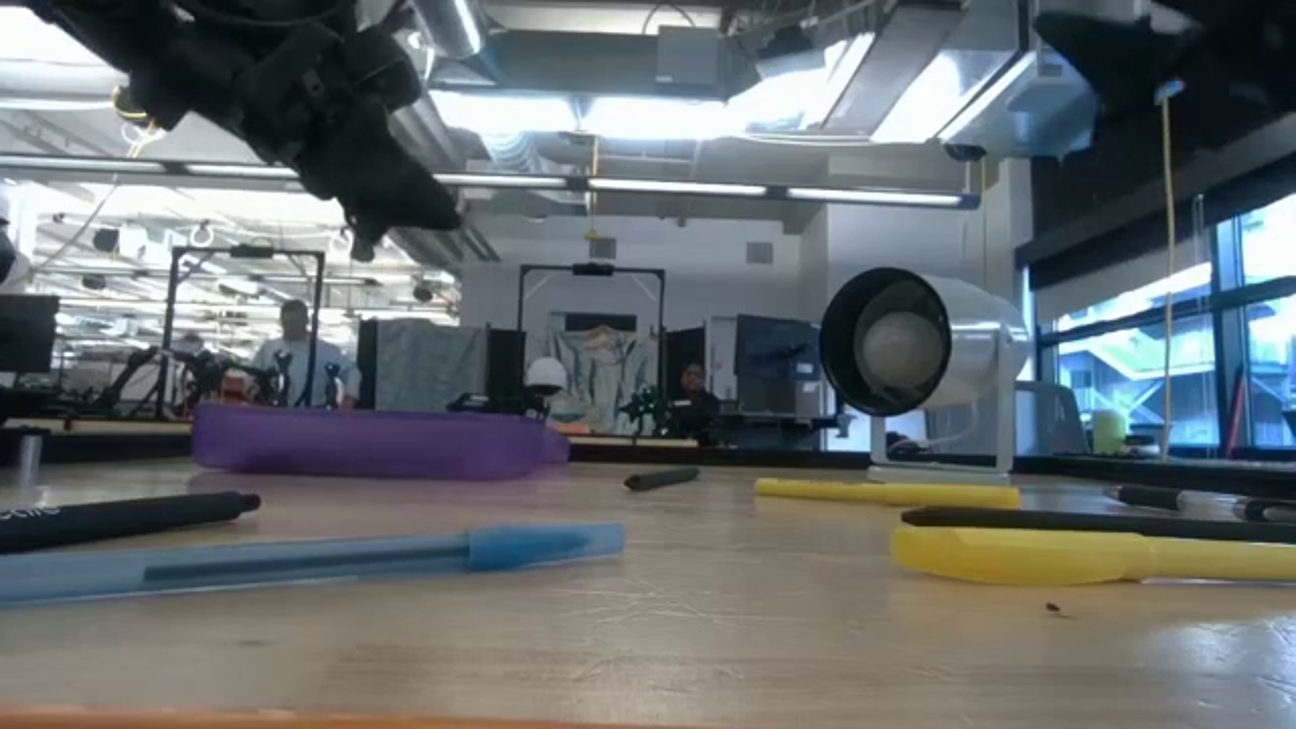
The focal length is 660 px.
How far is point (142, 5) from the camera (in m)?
0.407
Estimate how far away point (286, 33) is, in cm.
34.9
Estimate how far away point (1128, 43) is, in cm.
39.9
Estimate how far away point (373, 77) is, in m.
0.435
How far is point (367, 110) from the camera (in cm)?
39.7
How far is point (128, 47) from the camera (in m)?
0.416
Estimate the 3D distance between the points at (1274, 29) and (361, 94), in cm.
52.4
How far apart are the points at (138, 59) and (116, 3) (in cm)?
4.4
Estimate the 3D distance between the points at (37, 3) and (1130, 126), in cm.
67.9
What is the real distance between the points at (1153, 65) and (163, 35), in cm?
62.0
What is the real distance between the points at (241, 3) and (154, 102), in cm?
8.5
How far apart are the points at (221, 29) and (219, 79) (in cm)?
5.8
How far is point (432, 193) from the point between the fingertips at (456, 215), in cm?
2.2
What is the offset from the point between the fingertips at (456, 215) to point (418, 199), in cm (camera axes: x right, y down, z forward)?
-1.8, -0.6, -1.9
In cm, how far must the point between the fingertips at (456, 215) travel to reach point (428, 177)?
2.9
